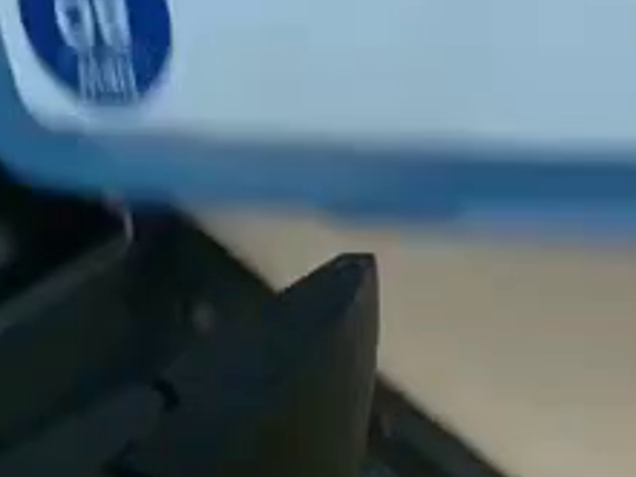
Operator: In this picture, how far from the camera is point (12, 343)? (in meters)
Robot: 0.152 meters.
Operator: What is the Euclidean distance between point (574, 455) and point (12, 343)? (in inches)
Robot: 3.4 inches.
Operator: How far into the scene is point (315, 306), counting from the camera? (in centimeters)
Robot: 9.2 centimeters.
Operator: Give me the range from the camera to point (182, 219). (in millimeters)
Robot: 176 millimeters.
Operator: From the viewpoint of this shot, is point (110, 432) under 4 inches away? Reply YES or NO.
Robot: YES.
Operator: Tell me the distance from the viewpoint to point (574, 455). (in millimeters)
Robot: 152 millimeters.
